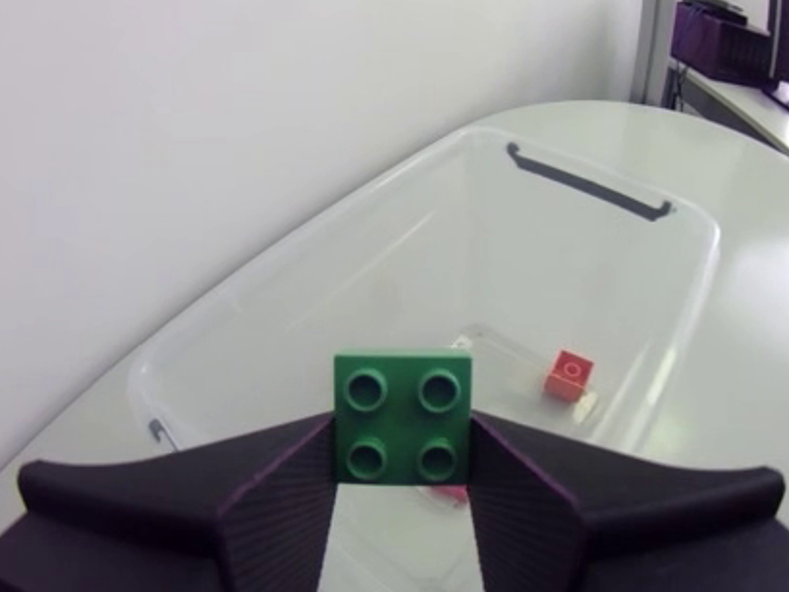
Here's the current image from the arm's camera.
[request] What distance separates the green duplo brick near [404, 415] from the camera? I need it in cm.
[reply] Estimated at 10.0 centimetres.
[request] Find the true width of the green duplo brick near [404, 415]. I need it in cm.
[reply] 3.2 centimetres, roughly.
